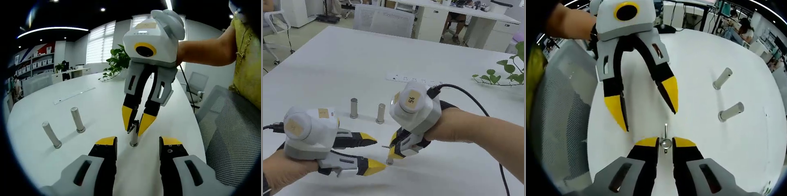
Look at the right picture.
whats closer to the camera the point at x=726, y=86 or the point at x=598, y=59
The closer one is the point at x=598, y=59.
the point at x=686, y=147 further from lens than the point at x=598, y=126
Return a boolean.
false
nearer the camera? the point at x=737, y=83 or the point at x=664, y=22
Should be the point at x=737, y=83.
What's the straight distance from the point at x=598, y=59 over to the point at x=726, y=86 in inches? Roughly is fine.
The distance is about 11 inches.
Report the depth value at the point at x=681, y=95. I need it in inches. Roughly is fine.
Its depth is about 8 inches.
